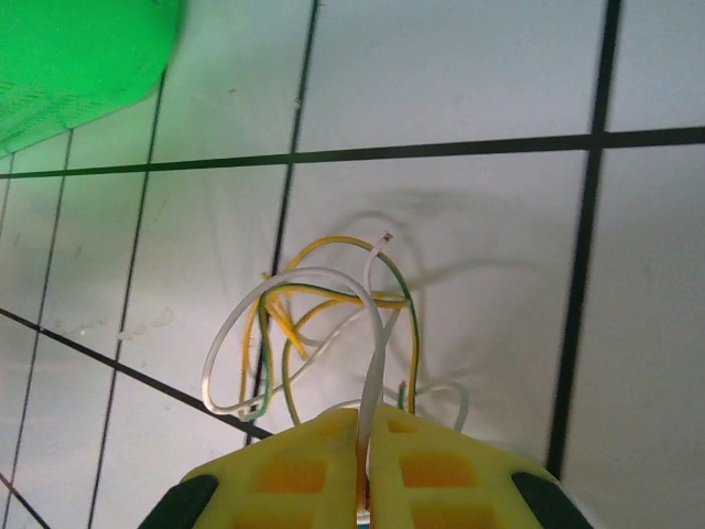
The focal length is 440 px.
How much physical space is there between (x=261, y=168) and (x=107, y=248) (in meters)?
0.119

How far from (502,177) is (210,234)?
0.397 ft

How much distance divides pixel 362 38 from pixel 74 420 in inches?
9.41

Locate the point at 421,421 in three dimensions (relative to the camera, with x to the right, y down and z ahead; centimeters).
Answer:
(1.3, 2.9, 8.1)

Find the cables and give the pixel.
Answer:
[320,308]

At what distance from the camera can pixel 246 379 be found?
6.36 inches

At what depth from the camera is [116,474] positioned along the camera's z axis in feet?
0.673

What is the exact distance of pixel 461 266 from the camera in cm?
11.9

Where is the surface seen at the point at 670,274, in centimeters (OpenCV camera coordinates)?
(6.8, 0.1, 9.2)

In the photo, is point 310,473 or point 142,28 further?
point 142,28

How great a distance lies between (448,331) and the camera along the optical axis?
0.390ft

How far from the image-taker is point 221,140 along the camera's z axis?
0.186 m

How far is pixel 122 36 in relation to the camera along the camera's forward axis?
0.185m

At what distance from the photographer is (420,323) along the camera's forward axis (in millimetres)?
124

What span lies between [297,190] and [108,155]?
0.151 meters

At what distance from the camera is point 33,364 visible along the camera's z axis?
273 mm

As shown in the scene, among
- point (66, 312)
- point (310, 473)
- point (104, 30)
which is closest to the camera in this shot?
point (310, 473)

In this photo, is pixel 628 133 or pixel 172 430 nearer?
pixel 628 133
